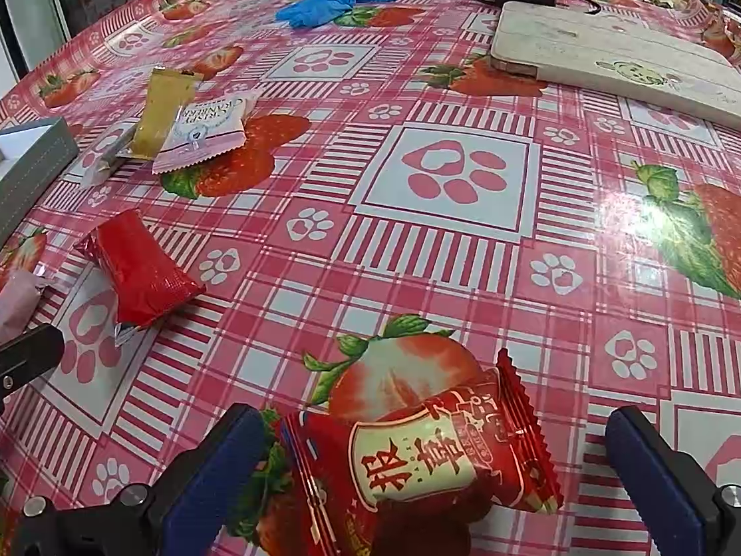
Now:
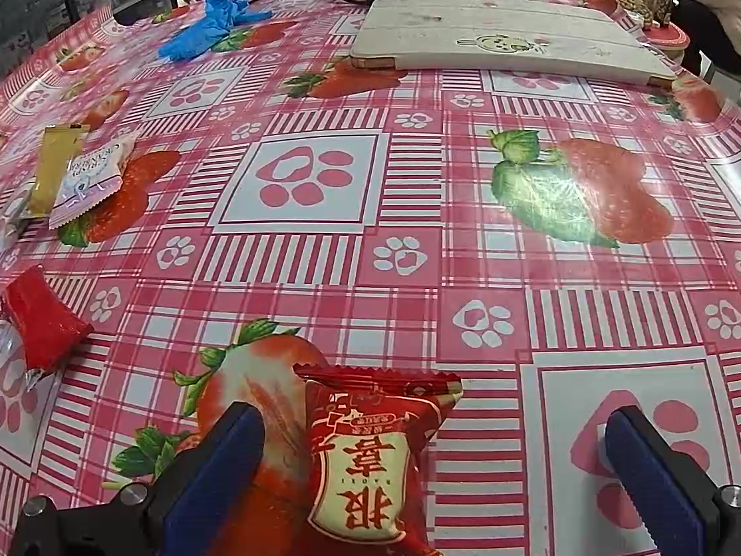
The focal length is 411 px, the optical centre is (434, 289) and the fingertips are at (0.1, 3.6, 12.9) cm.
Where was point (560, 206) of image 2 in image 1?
[698, 251]
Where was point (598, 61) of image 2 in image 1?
[725, 108]
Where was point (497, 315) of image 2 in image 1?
[643, 348]
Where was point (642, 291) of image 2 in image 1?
out of view
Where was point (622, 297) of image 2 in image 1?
out of view
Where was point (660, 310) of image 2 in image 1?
out of view
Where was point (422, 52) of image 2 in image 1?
[562, 67]
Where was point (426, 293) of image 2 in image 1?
[581, 316]
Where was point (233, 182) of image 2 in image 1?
[376, 163]
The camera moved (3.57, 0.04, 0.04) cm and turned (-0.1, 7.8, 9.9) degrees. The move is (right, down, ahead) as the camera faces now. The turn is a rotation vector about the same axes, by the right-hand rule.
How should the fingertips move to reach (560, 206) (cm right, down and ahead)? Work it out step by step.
Match in image 1: (698, 251)
Lens distortion: too large to triangulate
Depth ≈ 16.6 cm
Right of the camera ≈ 5.3 cm
Down from the camera ≈ -3.5 cm
From the fingertips = (right, down, depth) - fingertips = (5.3, -3.5, 16.6) - (0.1, 3.6, 12.9) = (5.2, -7.1, 3.7) cm
If I closed now, would that point be between the fingertips? no
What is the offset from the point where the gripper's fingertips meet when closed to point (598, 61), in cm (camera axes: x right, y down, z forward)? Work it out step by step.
Match in image 1: (725, 108)
Lens distortion: too large to triangulate
Depth ≈ 24.6 cm
Right of the camera ≈ 11.8 cm
Down from the camera ≈ -16.4 cm
From the fingertips = (right, down, depth) - fingertips = (11.8, -16.4, 24.6) - (0.1, 3.6, 12.9) = (11.7, -20.0, 11.7) cm
If I closed now, would that point be between the fingertips? no
